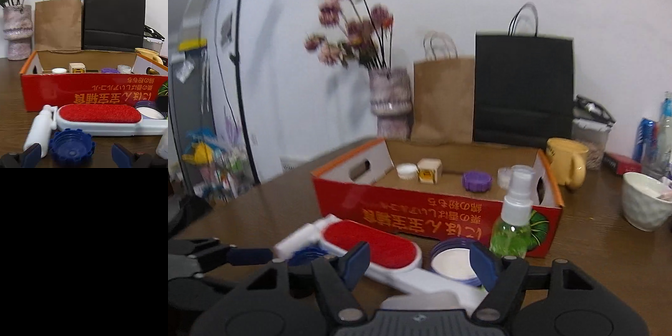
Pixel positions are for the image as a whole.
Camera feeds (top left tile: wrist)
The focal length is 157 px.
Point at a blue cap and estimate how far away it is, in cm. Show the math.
Pixel: (72, 149)
Endpoints: (48, 145), (94, 149)
Span in pixels = √((94 - 48)² + (149 - 145)²) = 46 px
Physical span ≈ 5.3 cm
Distance from the camera = focal length · physical span / span in pixels = 157 · 5.3 / 46 = 18.1 cm
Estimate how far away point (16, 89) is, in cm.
35.6
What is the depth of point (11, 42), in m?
0.58
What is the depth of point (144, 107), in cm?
28.6
